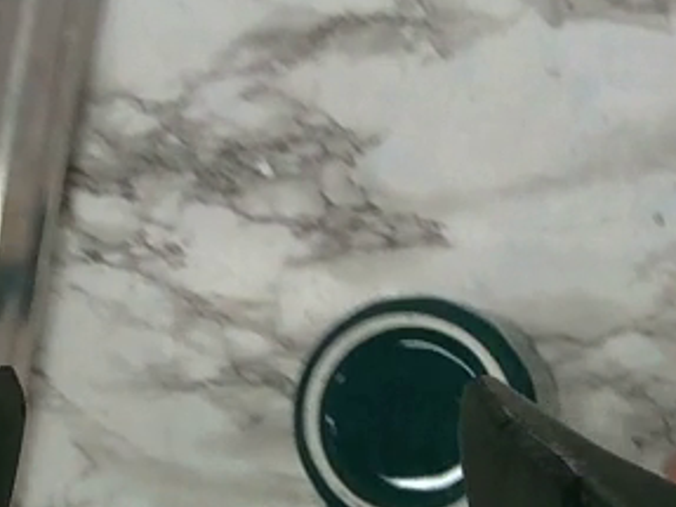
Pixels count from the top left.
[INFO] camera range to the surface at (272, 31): 43cm
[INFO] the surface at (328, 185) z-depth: 41cm
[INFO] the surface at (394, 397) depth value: 31cm
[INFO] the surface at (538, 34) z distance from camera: 39cm
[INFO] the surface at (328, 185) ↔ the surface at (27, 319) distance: 16cm
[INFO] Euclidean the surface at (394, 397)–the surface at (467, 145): 13cm
